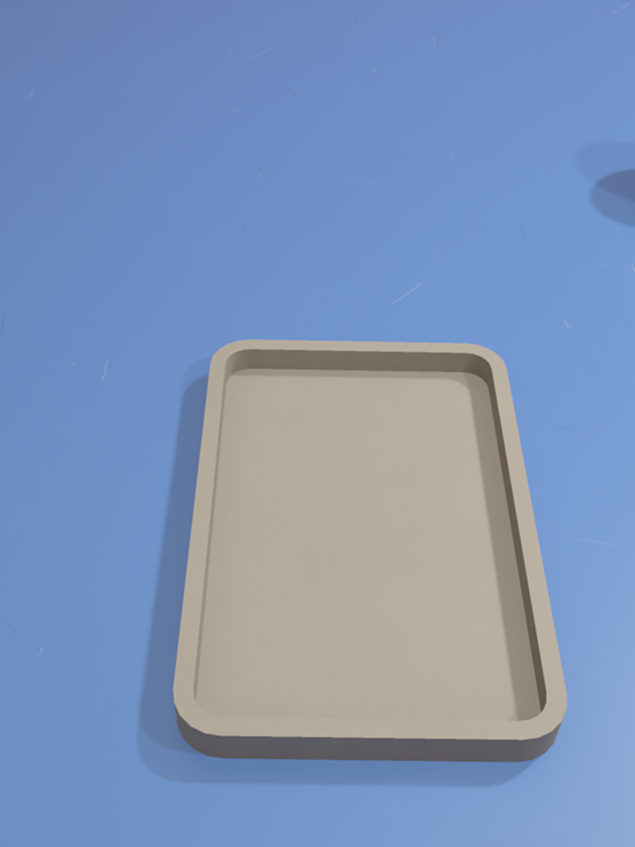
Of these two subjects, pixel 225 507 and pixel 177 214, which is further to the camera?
pixel 177 214

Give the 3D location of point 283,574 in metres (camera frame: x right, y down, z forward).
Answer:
(-0.013, 0.055, 0.389)

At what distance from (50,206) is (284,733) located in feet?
1.110

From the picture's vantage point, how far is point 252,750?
33.6 cm

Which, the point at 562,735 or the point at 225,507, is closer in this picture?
the point at 562,735

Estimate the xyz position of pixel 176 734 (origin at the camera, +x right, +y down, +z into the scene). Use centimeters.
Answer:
(-4.6, 10.1, 34.6)

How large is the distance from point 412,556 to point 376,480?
39 mm

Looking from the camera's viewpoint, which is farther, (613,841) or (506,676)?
(506,676)

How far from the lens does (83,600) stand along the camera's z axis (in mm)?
382

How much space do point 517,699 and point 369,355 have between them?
169 mm

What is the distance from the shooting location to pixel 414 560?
39.4 centimetres

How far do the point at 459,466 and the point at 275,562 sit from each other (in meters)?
0.088

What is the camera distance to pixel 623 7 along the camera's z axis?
755 mm

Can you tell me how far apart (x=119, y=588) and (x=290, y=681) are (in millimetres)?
74

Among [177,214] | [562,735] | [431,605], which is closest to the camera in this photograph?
[562,735]

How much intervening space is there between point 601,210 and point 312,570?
0.289 m

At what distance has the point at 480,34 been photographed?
0.719 meters

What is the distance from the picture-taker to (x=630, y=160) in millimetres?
606

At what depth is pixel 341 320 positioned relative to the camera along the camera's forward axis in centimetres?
49.8

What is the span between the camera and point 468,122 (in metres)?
0.634

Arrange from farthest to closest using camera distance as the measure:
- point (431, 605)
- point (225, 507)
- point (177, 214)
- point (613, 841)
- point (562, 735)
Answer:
point (177, 214), point (225, 507), point (431, 605), point (562, 735), point (613, 841)

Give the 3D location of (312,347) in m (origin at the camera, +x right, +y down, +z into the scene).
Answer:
(-0.002, -0.033, 0.462)

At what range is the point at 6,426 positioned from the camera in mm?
444
